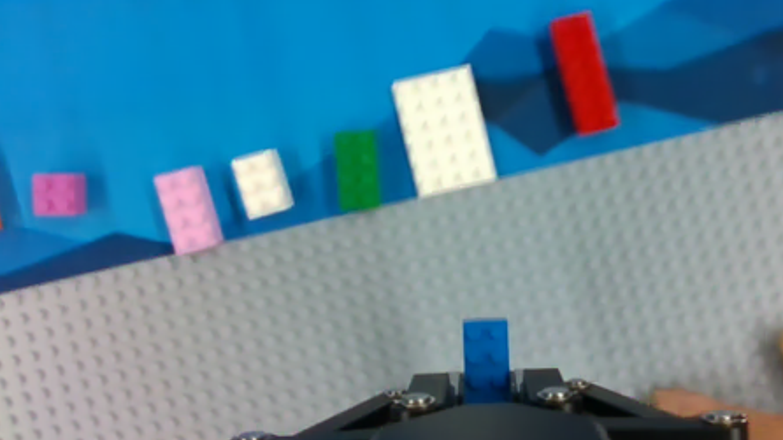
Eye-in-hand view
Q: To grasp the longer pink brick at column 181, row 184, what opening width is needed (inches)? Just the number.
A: 0.7
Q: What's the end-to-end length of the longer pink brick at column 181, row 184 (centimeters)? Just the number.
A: 3.2
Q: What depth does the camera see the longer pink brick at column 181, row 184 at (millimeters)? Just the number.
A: 315
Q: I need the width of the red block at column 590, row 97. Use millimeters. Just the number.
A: 17
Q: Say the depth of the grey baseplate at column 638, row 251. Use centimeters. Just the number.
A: 32.9
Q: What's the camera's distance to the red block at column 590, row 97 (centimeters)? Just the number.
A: 31.6
